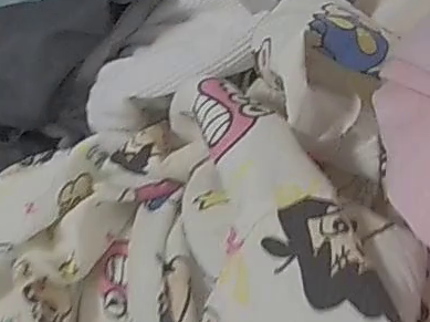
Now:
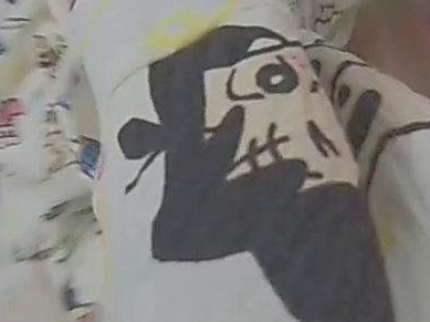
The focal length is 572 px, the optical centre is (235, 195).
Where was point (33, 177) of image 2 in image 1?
out of view
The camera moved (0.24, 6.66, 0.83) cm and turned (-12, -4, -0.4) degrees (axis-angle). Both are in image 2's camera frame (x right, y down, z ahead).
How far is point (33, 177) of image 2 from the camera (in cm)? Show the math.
Match in image 1: out of view, so can't triangulate
Depth ≈ 30.7 cm
